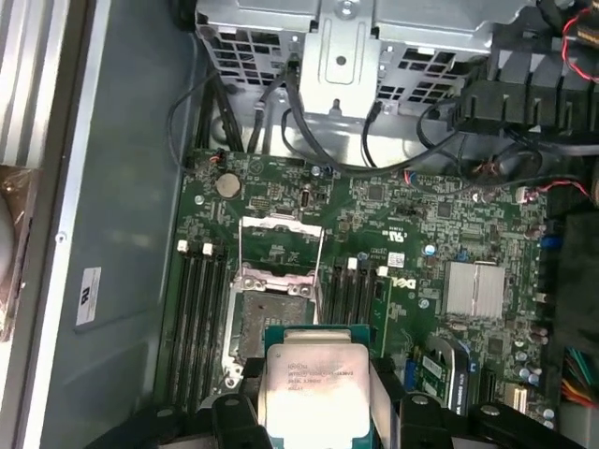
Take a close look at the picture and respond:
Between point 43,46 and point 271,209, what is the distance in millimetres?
273

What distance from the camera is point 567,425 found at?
276mm

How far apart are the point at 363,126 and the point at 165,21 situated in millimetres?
174

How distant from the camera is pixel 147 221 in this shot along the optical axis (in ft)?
0.864

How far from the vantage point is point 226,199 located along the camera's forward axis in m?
0.312

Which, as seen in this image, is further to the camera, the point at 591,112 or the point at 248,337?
the point at 248,337

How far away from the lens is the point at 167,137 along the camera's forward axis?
276mm

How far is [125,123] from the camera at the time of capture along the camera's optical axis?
0.693ft

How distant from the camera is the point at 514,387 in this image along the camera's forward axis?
0.288 meters

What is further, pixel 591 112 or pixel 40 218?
pixel 591 112

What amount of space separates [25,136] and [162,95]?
7.14 inches

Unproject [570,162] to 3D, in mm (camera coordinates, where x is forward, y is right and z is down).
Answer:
(293, 218, -53)

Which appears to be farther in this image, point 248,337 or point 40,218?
point 248,337

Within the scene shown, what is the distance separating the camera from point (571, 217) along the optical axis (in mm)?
281

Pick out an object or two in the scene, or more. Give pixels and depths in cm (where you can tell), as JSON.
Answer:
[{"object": "memory sticks", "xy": [201, 318], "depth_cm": 30.2}, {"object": "green board", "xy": [393, 214], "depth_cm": 30.8}, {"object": "white sticker", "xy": [87, 295], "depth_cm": 19.9}, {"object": "cpu cover", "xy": [279, 224]}]

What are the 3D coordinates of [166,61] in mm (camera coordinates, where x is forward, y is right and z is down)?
(257, -91, -117)

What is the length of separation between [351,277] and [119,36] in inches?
8.76

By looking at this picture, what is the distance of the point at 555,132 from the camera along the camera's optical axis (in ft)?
0.790
